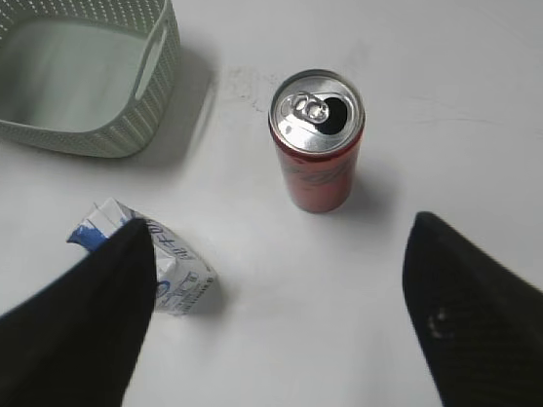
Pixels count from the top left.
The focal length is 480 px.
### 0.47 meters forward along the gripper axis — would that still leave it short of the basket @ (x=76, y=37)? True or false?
false

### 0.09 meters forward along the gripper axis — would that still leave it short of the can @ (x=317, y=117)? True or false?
true

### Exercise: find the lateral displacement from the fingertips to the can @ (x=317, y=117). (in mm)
right by 23

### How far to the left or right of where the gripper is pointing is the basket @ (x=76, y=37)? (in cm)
left by 18.9

